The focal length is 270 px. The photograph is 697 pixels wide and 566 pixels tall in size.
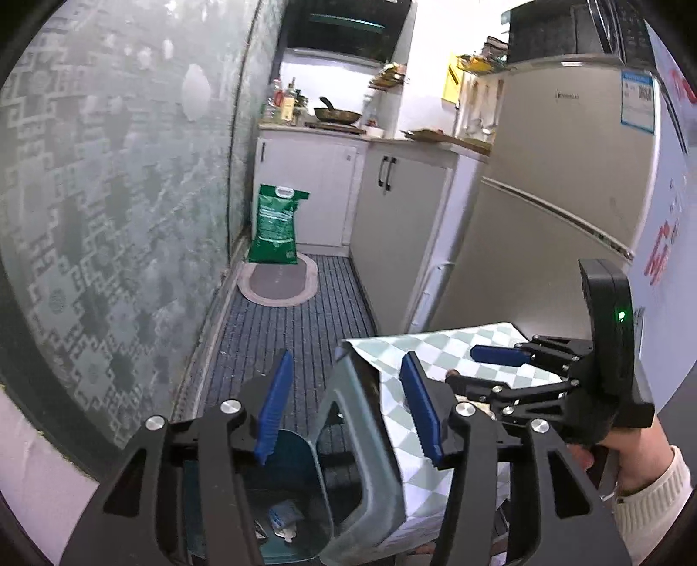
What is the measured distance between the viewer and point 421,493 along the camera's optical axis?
0.178 metres

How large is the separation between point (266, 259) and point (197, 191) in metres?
0.800

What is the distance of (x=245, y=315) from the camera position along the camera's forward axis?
1.016m

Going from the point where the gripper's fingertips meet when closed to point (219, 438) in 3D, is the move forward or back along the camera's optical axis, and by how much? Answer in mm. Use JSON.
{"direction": "back", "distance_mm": 71}

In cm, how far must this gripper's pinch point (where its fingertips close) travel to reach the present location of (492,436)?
8.3

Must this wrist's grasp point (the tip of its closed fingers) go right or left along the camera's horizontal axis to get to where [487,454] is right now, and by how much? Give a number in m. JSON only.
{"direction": "right", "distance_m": 0.037}

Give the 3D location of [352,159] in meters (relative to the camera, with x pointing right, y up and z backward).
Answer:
(0.031, 0.687, -1.307)

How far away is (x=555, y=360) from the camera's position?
0.559ft

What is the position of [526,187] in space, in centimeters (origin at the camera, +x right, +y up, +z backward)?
(34.1, 19.1, -39.6)

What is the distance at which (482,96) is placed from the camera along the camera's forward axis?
3.334ft

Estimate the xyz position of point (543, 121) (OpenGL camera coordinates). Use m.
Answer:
(0.368, 0.311, -0.321)

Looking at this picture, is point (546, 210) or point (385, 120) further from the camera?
point (385, 120)

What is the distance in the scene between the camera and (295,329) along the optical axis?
3.293 feet

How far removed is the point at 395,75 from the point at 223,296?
4.668 ft

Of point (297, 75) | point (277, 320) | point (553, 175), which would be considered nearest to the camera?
point (553, 175)

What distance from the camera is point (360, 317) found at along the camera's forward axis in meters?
1.137

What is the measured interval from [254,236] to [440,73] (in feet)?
4.676

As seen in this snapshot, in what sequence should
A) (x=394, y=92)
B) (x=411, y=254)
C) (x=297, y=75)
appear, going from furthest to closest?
(x=297, y=75) → (x=394, y=92) → (x=411, y=254)

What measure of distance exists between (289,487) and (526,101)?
98.1 centimetres

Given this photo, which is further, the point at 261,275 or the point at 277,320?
the point at 261,275

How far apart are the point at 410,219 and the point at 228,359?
2.418 feet

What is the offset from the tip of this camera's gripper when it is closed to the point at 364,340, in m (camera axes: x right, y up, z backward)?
(0.023, -0.031, -0.202)

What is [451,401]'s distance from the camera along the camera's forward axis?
8.4 centimetres

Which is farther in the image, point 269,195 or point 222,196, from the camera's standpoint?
point 269,195

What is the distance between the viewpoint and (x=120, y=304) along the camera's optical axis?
0.300 meters

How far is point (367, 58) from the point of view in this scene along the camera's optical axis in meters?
1.315

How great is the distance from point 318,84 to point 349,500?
210.7 cm
